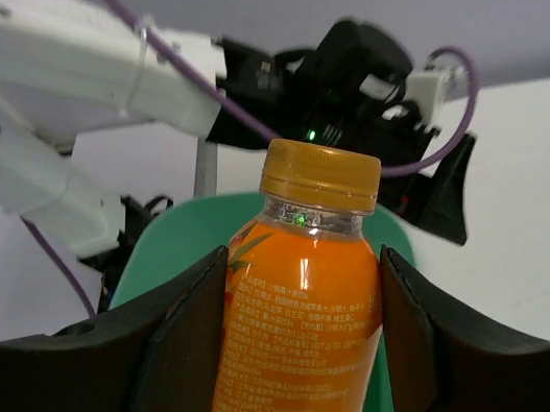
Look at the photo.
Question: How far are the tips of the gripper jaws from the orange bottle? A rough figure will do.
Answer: 4 cm.

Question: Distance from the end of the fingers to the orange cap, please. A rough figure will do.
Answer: 4 cm.

